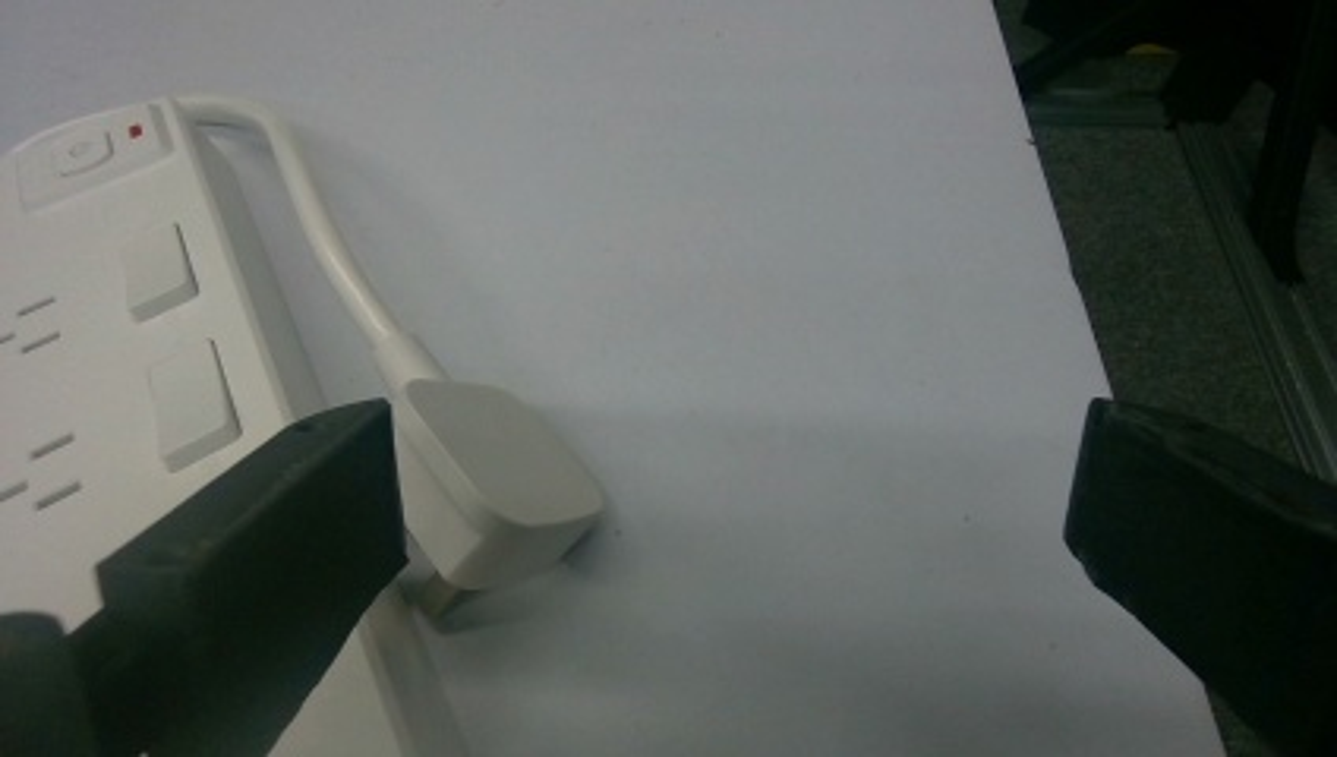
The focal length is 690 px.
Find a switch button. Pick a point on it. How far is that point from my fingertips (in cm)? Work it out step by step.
Where the fingertips would meet: pixel (721, 417), depth: about 11.2 cm
Switch button: pixel (187, 386), depth: about 13.9 cm
Forward = object depth - fingertip depth = 13.9 - 11.2 = 2.7 cm
Right of the fingertips: about -10.7 cm
Down from the fingertips: about -0.5 cm
Total distance = sqrt(forward^2 + right^2 + down^2) = sqrt(2.7^2 + (-10.7)^2 + (-0.5)^2) = 11.0 cm
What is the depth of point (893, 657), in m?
0.12
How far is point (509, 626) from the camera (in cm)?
13.3
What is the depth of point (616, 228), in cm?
19.2
